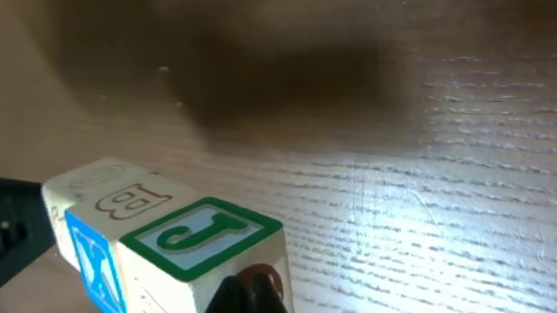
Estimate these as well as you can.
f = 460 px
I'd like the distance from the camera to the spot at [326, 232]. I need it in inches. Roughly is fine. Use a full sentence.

The camera is separated from the spot at [326, 232] by 7 inches.

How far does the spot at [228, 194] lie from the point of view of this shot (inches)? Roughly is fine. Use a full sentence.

The spot at [228, 194] sits 8 inches from the camera.

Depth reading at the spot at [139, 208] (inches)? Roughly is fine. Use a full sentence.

The spot at [139, 208] sits 5 inches from the camera.

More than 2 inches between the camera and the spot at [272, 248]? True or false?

True.

